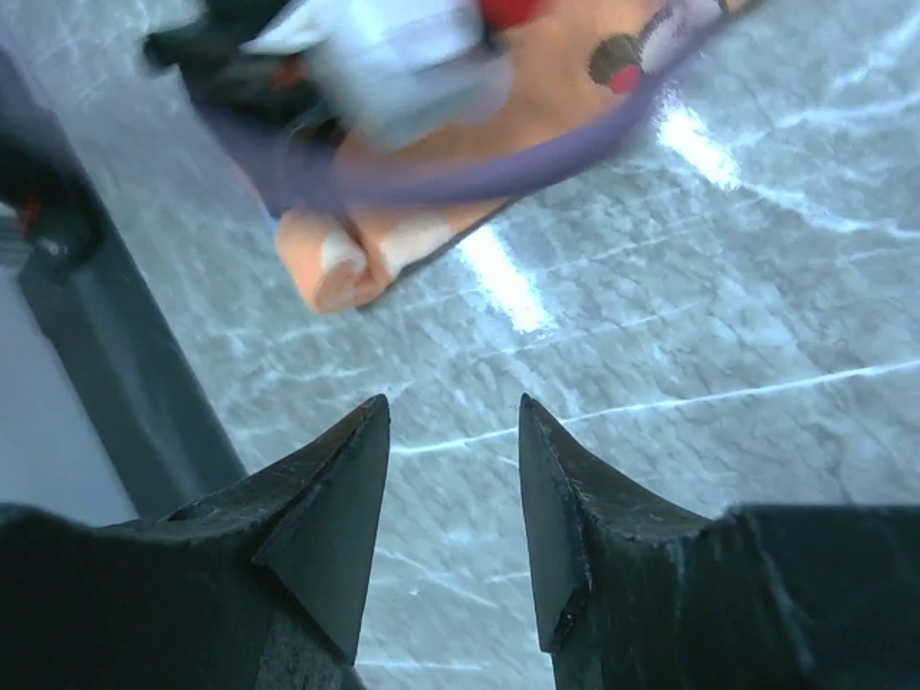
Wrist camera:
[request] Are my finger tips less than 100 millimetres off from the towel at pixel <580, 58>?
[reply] No.
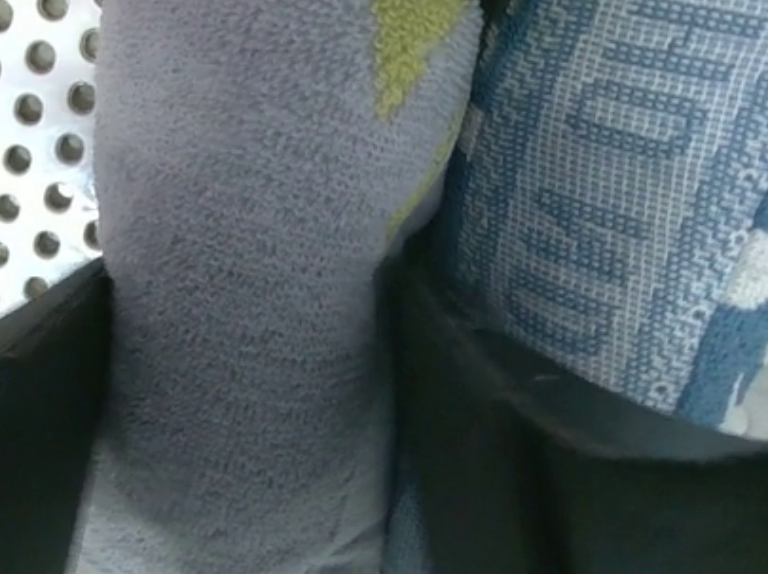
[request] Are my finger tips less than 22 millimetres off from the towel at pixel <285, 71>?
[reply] No.
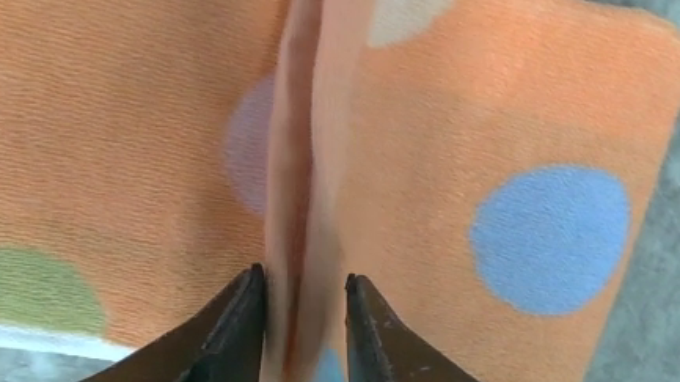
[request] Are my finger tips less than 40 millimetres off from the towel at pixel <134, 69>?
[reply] No.
